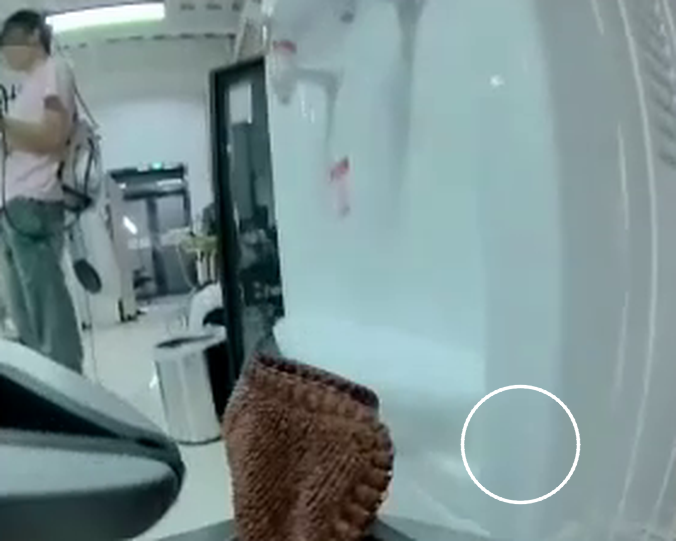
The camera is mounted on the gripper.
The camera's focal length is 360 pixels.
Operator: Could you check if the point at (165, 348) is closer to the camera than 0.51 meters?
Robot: No.
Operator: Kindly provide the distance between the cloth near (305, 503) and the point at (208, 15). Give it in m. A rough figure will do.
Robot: In the real scene, the cloth near (305, 503) and the point at (208, 15) are separated by 4.0 meters, point to point.
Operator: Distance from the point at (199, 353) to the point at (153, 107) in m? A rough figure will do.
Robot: The segment joining the point at (153, 107) and the point at (199, 353) has a length of 3.6 meters.
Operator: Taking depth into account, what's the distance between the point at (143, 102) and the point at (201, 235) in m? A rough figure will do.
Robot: The Euclidean distance from the point at (143, 102) to the point at (201, 235) measures 2.0 meters.
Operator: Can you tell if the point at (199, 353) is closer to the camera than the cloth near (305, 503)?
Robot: No.
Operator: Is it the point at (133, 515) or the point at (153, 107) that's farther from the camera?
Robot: For the point at (133, 515) versus the point at (153, 107), the deeper object is the point at (153, 107).
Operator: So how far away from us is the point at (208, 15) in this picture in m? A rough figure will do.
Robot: Measured from the camera, the point at (208, 15) is 3.0 meters away.
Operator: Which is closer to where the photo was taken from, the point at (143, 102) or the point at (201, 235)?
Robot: Between the point at (143, 102) and the point at (201, 235), the one that comes first in depth is the point at (201, 235).
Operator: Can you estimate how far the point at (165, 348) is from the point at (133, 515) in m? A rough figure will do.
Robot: distance from the point at (133, 515) to the point at (165, 348) is roughly 1.0 meters
